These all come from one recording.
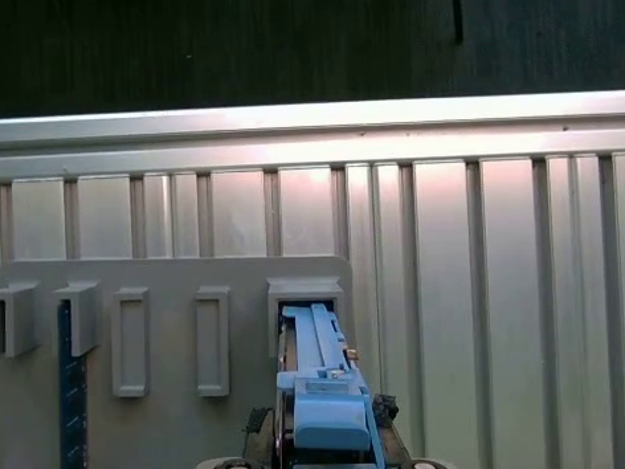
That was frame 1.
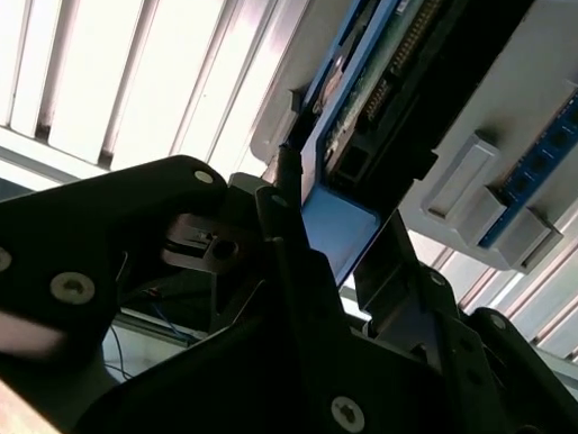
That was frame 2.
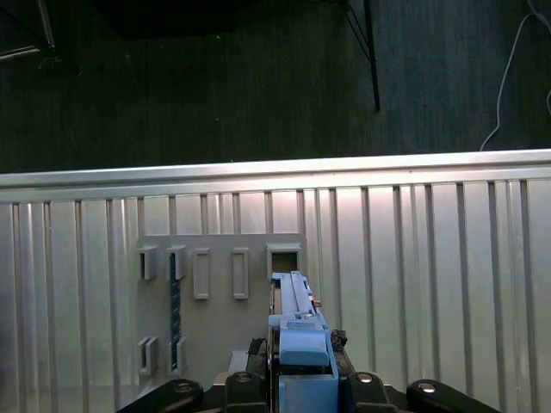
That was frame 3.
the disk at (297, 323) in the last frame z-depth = 5.7 inches
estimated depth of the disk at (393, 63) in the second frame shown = 4.4 inches
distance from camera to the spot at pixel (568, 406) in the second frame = 3.5 inches
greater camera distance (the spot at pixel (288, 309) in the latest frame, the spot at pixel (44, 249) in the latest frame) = the spot at pixel (44, 249) in the latest frame
